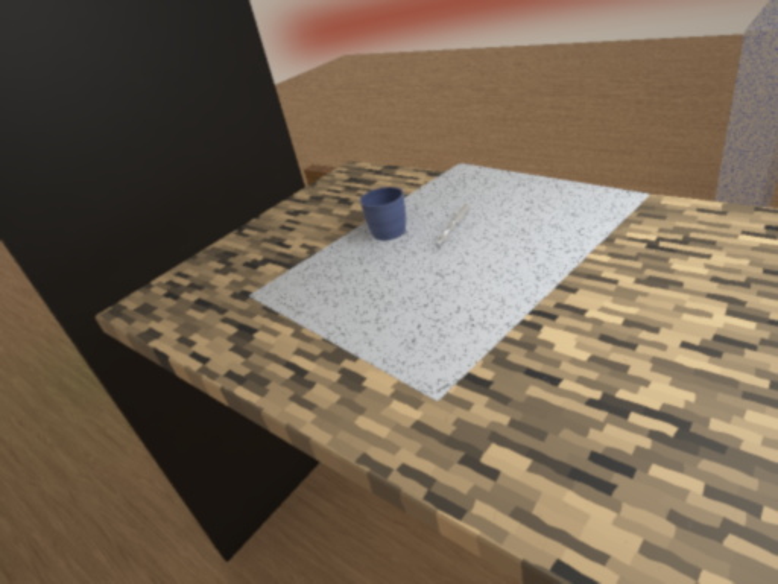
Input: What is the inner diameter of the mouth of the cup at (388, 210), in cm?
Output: 5.6
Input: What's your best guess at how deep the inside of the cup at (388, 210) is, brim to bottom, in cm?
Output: 5.2
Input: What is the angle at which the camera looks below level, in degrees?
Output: 34
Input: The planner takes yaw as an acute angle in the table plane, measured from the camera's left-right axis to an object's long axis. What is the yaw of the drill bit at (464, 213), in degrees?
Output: 63
